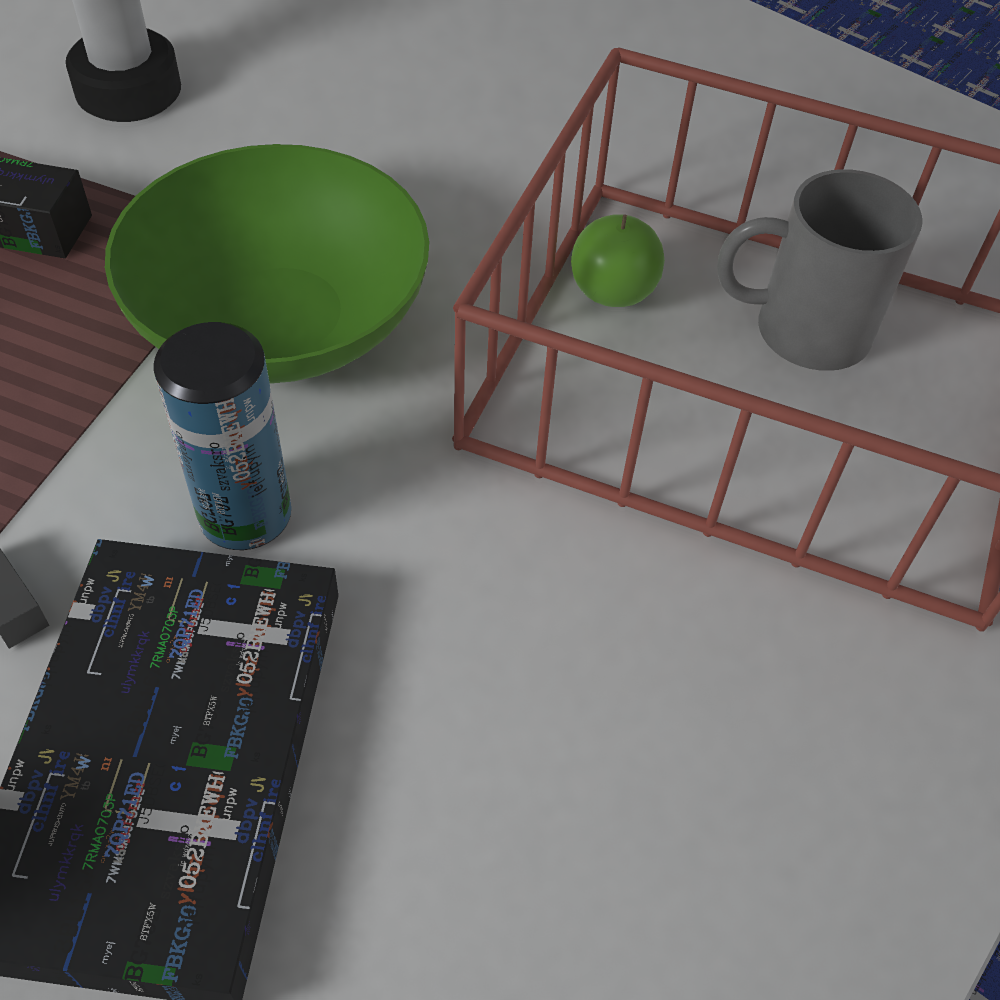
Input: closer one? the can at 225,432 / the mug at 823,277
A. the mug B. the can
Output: B. the can
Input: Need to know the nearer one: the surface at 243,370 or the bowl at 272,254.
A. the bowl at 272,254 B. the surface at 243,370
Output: B. the surface at 243,370
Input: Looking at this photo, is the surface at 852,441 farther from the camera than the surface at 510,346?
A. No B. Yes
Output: A. No
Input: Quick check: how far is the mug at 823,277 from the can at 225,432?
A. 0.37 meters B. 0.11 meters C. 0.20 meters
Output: A. 0.37 meters
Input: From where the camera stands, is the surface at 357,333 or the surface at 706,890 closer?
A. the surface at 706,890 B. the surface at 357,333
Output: A. the surface at 706,890
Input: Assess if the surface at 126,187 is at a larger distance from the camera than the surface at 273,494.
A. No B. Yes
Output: B. Yes
